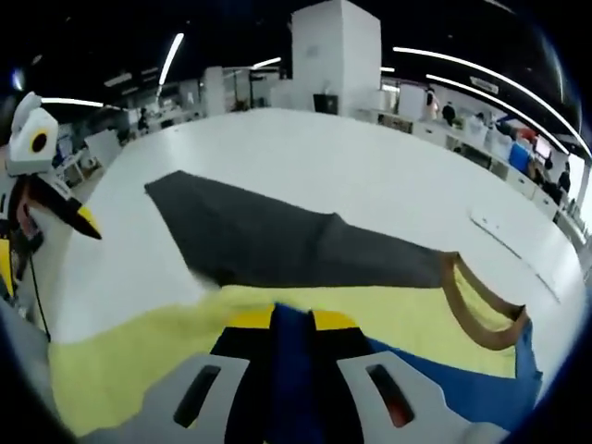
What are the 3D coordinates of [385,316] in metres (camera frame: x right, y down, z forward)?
(0.067, 0.068, 0.119)

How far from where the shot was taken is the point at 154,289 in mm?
135

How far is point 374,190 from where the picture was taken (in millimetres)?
274

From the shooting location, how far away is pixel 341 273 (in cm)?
15.4

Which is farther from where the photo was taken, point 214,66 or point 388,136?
point 214,66

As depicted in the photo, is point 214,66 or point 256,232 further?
point 214,66

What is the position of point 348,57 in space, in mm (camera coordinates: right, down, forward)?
(741, -2190, 1844)

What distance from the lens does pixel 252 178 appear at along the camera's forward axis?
301 mm

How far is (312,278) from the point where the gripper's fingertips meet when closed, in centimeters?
2.6

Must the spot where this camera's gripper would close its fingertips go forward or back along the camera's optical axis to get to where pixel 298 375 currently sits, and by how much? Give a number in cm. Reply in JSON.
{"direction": "back", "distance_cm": 4.0}

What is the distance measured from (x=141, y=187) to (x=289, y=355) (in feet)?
1.306

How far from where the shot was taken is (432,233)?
0.193 meters

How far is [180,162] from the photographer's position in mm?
400

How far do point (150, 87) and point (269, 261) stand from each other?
6.329 m

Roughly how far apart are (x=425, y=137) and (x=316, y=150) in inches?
77.07

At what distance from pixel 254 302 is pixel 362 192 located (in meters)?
0.211

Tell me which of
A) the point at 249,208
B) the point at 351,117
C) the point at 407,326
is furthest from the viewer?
the point at 351,117

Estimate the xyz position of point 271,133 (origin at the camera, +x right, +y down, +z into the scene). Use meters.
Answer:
(-0.067, -0.282, 0.576)

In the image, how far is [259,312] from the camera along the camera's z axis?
0.102 metres

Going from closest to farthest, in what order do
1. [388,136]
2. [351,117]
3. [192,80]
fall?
[388,136] < [351,117] < [192,80]

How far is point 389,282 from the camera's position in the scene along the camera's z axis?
14.3 cm

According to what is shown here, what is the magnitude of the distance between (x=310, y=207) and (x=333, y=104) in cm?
254.1

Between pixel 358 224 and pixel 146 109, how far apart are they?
20.558ft

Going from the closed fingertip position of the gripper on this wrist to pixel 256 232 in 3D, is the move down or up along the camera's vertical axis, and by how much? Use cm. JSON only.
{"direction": "up", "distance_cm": 4.5}

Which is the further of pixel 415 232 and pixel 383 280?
pixel 415 232

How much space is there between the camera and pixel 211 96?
473.4 centimetres

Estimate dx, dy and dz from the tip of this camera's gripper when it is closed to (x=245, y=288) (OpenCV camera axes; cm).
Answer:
(-4.5, -0.8, 0.7)
